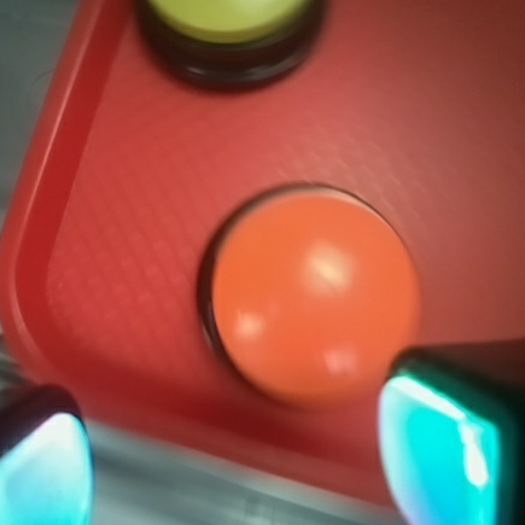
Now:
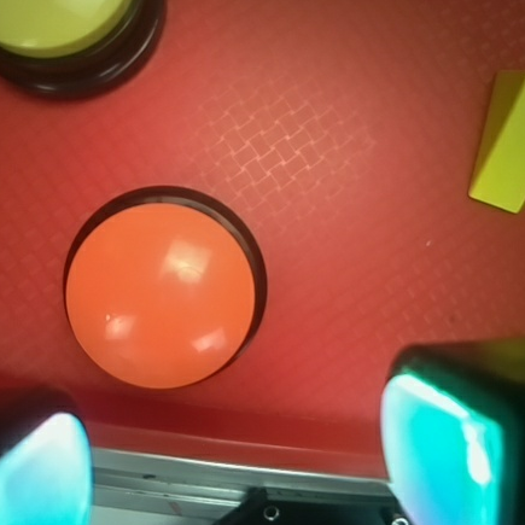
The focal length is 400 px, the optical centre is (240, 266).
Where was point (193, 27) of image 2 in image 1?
[353, 37]
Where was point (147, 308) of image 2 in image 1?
[301, 302]
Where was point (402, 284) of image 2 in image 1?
out of view
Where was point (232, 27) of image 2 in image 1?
[390, 40]
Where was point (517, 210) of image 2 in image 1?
out of view
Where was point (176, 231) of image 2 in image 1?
[340, 223]
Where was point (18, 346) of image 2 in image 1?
[135, 335]
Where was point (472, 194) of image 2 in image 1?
out of view
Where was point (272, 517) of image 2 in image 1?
out of view
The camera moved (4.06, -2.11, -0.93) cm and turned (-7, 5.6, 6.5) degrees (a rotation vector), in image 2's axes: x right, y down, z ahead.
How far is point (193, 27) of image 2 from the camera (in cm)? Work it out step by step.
Same point in image 1: (353, 37)
Lens distortion: too large to triangulate
Depth ≈ 16.9 cm
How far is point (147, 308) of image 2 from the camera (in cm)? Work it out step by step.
Same point in image 1: (301, 302)
Lens distortion: small
With the camera's turn undone = (301, 302) rotated by (7, -5.6, -6.5) degrees = (262, 248)
Disparity in x = 262 − 147 = 115 px
Pixels from centre = 262 − 240 = 22 px
Depth = (focal length × move right − pixels from centre × move ahead) ÷ disparity = (400 × 4.06 − 22 × (-0.93)) ÷ 115 = (1624 − (-20.46)) ÷ 115 = 1644.46 ÷ 115 = 14.3 cm
